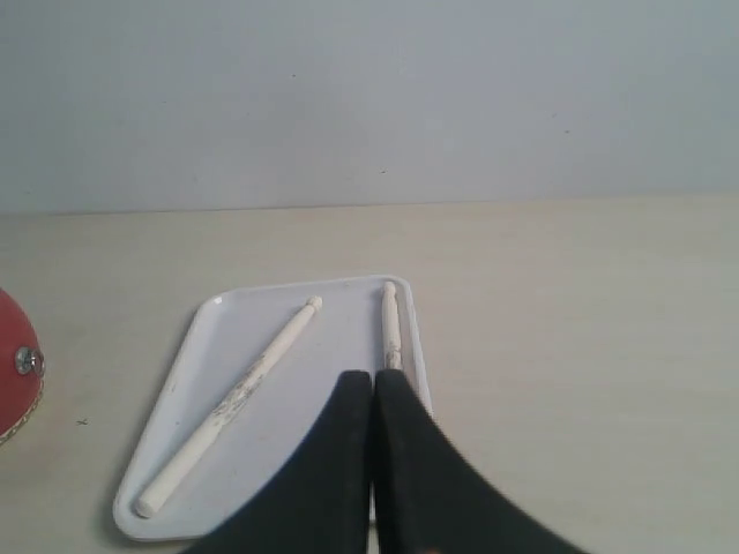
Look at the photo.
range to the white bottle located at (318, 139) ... not visible
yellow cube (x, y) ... can't see any yellow cube
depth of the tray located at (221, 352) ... 0.474m
